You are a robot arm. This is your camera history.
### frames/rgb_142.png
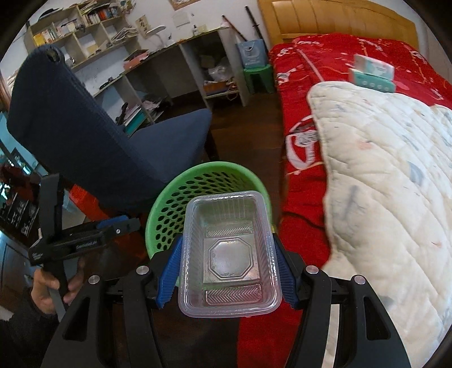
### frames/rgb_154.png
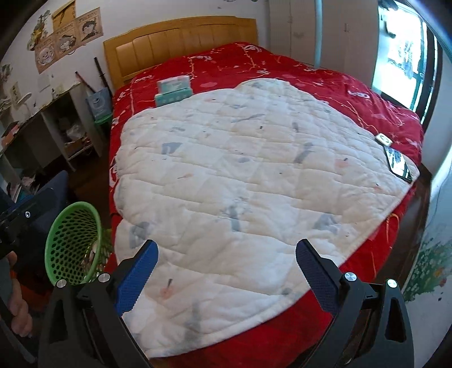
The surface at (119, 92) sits 1.167 m from the camera.
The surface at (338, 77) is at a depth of 0.867 m.
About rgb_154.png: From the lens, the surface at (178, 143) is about 0.358 m away.
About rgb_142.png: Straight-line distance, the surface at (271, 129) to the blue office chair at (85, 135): 1.115 m.
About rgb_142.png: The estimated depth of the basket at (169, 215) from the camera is 0.411 m.
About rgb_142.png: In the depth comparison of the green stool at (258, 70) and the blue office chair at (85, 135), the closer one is the blue office chair.
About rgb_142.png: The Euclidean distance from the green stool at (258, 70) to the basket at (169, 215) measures 1.482 m.
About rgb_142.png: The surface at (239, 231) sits 0.127 m from the camera.
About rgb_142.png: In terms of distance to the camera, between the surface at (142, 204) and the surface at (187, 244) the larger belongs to the surface at (142, 204).
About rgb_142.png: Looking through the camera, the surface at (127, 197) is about 0.433 m away.
